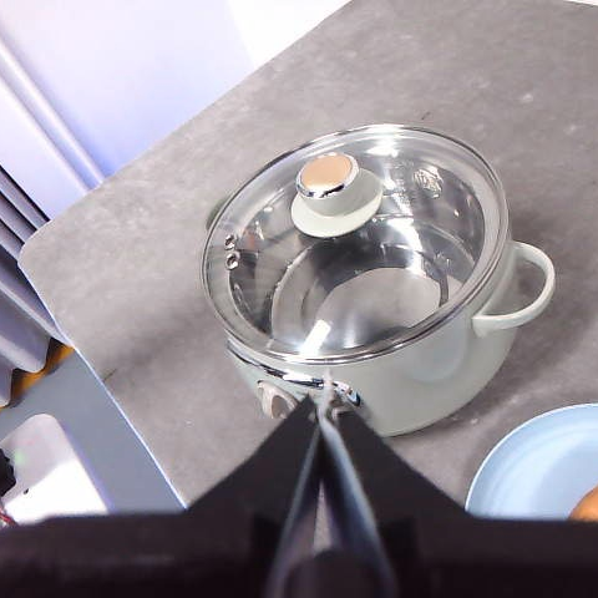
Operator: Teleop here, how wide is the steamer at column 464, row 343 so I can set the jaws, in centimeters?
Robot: ~22.8 centimeters.
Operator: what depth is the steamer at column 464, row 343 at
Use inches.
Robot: ~15.0 inches.
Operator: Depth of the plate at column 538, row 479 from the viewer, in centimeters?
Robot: ~40.3 centimeters.
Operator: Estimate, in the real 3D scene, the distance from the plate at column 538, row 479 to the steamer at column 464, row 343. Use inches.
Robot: ~4.6 inches.
